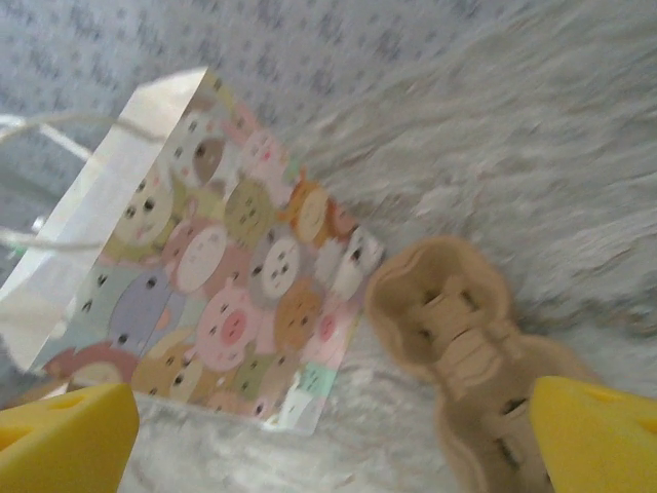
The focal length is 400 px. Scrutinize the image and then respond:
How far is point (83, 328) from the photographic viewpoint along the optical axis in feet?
0.721

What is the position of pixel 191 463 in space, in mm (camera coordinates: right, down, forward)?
(-162, 254, 465)

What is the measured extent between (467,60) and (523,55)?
0.073 meters

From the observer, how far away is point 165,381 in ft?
0.877

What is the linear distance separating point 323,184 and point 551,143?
0.944ft

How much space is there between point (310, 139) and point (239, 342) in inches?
16.30

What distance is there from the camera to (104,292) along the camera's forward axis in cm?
22.6

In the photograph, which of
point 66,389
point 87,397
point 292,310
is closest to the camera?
point 87,397

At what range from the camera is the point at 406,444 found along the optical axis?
0.342m

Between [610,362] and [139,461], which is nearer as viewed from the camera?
[610,362]

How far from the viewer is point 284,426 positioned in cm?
37.0

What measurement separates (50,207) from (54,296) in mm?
797

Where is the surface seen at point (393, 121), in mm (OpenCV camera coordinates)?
(87, -172, 548)

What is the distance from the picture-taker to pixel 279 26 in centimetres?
56.0

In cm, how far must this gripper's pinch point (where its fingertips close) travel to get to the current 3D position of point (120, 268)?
18.6

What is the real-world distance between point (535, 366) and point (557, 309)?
0.086 metres

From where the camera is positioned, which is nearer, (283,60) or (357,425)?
(357,425)

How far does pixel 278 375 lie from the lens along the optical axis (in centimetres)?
35.4

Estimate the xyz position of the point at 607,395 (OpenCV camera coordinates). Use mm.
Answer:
(55, 30, 79)

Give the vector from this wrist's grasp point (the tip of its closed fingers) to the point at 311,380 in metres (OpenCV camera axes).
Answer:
(-0.019, 0.096, 0.299)

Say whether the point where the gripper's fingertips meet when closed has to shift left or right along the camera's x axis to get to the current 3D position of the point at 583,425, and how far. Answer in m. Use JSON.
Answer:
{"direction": "right", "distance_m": 0.048}

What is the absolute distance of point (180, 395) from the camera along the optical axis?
0.279m

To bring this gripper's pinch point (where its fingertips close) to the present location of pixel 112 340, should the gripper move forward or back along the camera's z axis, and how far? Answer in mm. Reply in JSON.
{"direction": "forward", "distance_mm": 140}

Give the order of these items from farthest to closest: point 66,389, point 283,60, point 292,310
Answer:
point 283,60, point 292,310, point 66,389

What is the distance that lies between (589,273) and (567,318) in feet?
0.139

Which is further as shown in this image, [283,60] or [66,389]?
[283,60]

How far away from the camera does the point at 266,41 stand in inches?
22.81
